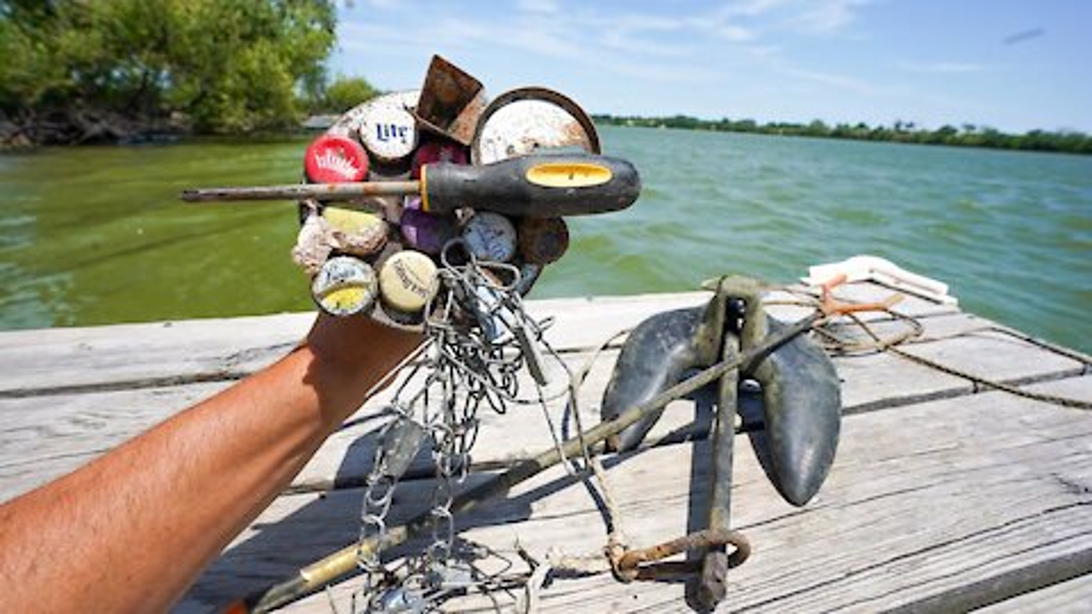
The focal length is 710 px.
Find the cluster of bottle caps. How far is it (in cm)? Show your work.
Location: (399, 226)
Endpoints: (305, 178), (538, 276)
Size in pixels = sqrt((538 - 305)^2 + (276 - 178)^2) = 253 px
Actual size: about 13.3 cm
Distance from the camera = focal length * actual size / size in pixels = 710 * 13.3 / 253 = 37.3 cm
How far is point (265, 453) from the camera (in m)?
0.38
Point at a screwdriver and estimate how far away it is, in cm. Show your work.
Location: (483, 187)
Endpoints: (183, 196), (638, 183)
Size in pixels = sqrt((638 - 183)^2 + (196 - 183)^2) = 455 px
Actual size: about 22.8 cm
Distance from the camera = focal length * actual size / size in pixels = 710 * 22.8 / 455 = 35.6 cm
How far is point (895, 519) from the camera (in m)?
0.53
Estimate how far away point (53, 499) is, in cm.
34.2
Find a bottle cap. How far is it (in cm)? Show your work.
Location: (344, 287)
Endpoints: (312, 292), (374, 280)
Size in pixels = sqrt((374 - 312)^2 + (292 - 280)^2) = 63 px
Actual size: about 3.1 cm
Distance from the camera = focal length * actual size / size in pixels = 710 * 3.1 / 63 = 34.9 cm
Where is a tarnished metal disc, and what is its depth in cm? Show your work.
Location: (531, 126)
Endpoints: (474, 135), (590, 119)
Size in pixels = sqrt((590 - 474)^2 + (135 - 119)^2) = 117 px
Actual size: about 6.4 cm
Distance from the camera = focal length * actual size / size in pixels = 710 * 6.4 / 117 = 38.8 cm
